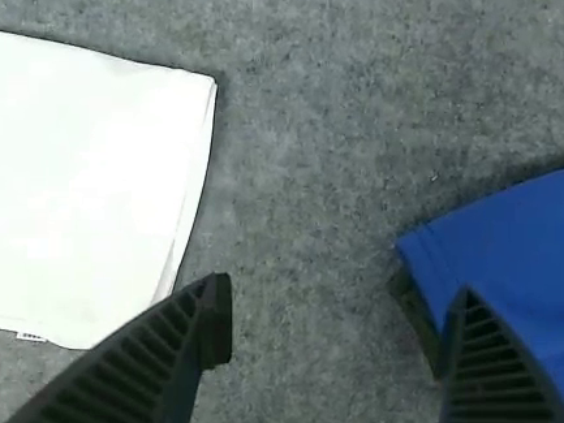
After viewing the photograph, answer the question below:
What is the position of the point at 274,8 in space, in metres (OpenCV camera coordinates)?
(-0.004, -0.104, 0.300)

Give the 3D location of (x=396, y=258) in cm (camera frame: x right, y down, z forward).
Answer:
(6.0, 2.5, 31.0)

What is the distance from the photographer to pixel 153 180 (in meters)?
0.283

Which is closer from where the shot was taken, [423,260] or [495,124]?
[423,260]

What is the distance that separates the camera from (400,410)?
31.0 centimetres

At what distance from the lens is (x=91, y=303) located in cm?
28.1

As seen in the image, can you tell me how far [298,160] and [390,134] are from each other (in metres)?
0.051

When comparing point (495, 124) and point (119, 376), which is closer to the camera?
point (119, 376)

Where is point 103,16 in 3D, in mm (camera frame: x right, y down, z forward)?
(-89, -97, 289)

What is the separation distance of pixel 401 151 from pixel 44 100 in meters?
0.180

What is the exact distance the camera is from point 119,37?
290 millimetres

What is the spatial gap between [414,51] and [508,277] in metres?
0.126

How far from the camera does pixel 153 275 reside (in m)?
0.288

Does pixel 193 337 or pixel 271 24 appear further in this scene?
pixel 271 24

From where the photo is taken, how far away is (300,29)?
0.989 feet

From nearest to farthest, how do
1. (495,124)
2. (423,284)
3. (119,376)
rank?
(119,376) → (423,284) → (495,124)

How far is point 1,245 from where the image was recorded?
27.3cm

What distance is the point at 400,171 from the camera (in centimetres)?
30.9

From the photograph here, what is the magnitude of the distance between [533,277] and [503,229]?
1.03 inches

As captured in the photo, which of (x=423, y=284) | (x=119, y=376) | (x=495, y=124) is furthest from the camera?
(x=495, y=124)

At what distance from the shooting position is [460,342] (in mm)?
109

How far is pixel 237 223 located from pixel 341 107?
81 millimetres

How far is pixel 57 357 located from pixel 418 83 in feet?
0.754
